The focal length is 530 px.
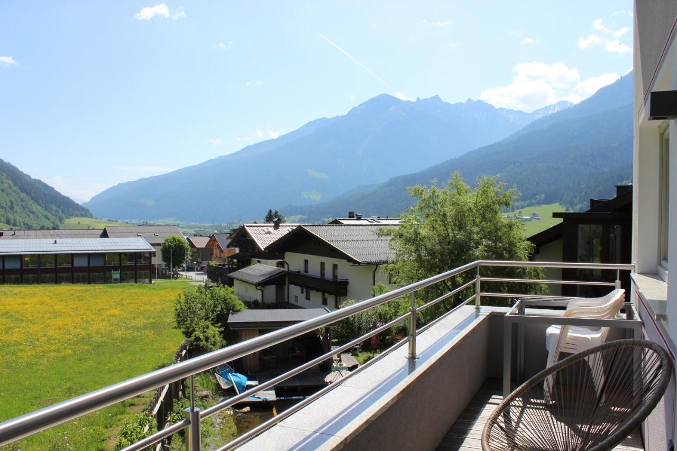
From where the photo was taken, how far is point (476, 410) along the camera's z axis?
4934 mm

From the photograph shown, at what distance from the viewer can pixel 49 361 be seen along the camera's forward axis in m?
28.5

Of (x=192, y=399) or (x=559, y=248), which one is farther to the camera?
(x=559, y=248)

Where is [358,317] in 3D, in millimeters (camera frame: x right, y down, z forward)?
(947, 4280, 24547)

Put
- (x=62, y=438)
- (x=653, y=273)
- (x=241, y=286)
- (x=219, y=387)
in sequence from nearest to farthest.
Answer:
1. (x=653, y=273)
2. (x=62, y=438)
3. (x=219, y=387)
4. (x=241, y=286)

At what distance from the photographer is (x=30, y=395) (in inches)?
909

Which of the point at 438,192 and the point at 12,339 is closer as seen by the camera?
the point at 438,192

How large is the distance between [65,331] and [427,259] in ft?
84.5

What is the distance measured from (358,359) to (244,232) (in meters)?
26.3

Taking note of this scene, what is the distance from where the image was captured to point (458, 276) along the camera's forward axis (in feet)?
68.7

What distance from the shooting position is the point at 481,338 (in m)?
5.64

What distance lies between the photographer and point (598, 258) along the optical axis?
17797 millimetres

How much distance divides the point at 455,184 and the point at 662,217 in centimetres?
1686

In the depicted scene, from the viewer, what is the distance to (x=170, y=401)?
1877 centimetres

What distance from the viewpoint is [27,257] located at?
187 ft

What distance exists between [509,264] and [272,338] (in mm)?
4768

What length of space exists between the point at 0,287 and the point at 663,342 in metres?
54.5

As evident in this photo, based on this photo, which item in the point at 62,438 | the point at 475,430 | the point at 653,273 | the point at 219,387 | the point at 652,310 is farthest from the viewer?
the point at 219,387

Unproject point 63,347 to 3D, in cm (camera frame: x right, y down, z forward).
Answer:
(-1620, 716, 3106)

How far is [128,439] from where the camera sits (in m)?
14.0

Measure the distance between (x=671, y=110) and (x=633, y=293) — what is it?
3.98 meters

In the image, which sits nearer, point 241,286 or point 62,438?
point 62,438

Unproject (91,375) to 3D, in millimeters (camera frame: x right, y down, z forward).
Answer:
(-12115, 7360, 25859)
